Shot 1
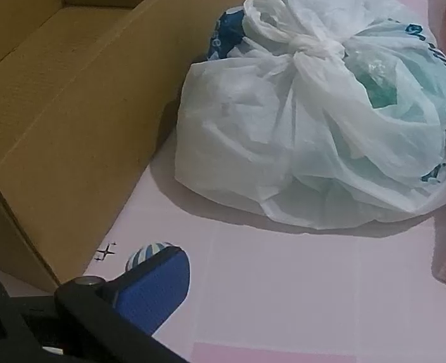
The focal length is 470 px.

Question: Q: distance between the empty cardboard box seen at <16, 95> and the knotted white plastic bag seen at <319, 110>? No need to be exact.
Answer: Just about 14 inches.

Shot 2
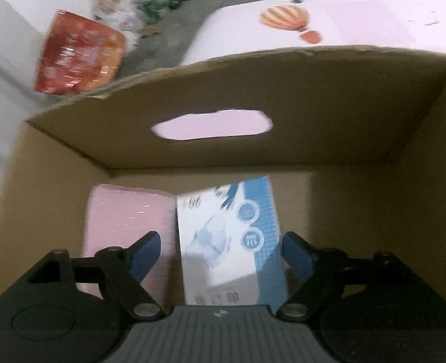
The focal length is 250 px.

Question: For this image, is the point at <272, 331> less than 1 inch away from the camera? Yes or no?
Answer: no

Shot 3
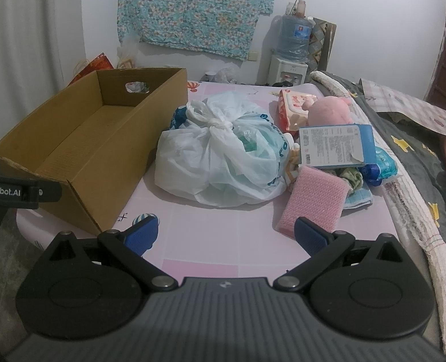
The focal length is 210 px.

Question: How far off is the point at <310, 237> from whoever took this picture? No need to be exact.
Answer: Estimated at 4 inches.

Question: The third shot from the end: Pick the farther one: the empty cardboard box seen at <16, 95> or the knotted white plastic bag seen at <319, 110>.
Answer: The empty cardboard box is further away.

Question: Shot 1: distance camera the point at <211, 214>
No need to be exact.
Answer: Somewhere near 13 inches.

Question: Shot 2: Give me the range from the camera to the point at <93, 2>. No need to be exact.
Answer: The point at <93, 2> sits about 43 inches away.

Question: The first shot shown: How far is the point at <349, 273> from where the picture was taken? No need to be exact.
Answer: I'd say 12 inches.

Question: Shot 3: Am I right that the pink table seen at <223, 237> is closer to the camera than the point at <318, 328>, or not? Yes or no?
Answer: no

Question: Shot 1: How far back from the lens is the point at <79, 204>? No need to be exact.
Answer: Its depth is about 12 inches.

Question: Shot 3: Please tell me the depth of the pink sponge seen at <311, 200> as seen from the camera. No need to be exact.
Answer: Approximately 11 inches.

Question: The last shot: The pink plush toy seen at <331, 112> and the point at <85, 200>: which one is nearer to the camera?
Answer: The closer one is the point at <85, 200>.

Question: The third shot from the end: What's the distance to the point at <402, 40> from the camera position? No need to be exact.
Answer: That's 12 inches.

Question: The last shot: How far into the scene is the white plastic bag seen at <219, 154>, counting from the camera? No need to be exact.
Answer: 11 inches, roughly.

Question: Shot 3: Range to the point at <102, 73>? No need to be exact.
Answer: Its depth is about 19 inches.

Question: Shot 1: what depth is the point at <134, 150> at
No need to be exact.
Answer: It's 14 inches away.

